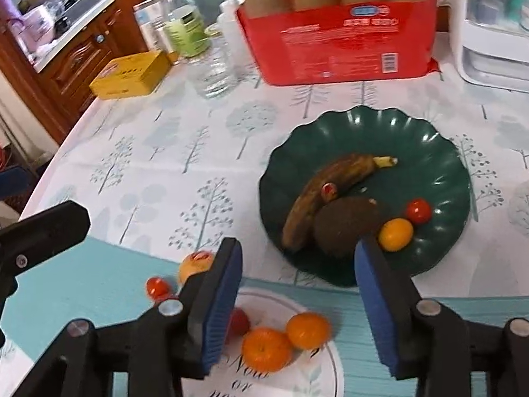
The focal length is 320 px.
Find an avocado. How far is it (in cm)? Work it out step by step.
Location: (344, 223)
Endpoints: (320, 249), (372, 199)
Apparent size = √((372 - 320)² + (249 - 199)²) = 72 px
Real size ≈ 7.0 cm
Depth = focal length · real size / apparent size = 320 · 7.0 / 72 = 31.1 cm
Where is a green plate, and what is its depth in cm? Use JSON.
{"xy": [447, 168], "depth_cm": 35.3}
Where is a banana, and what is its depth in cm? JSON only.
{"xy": [311, 199], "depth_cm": 33.8}
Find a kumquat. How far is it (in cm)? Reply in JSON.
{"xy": [395, 234], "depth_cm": 30.5}
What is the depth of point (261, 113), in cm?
50.5
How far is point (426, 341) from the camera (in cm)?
6.8
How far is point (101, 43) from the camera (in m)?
1.414
